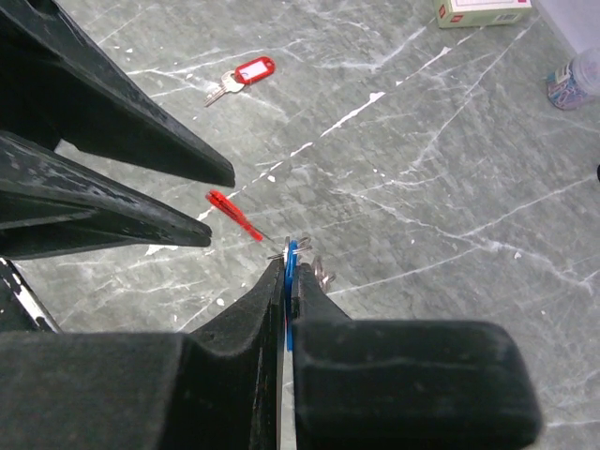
Input: In an image editor, if I drag the red-headed key @ 242,77 horizontally until it overlaps the gripper, which direction, right or left, do I drag?
[A] left
[B] right
Output: B
Input: Adding atmospheric haze in post, where far objects fade toward gray, which of the blue key @ 292,258 or the red-headed key @ 242,77 would fade more toward gray?
[A] the red-headed key
[B] the blue key
Output: A
Input: Using a depth slice that isolates whichever of the blue key @ 292,258 and the red-headed key @ 242,77 is nearer, would the slice exclude the red-headed key @ 242,77?
[A] yes
[B] no
Output: A
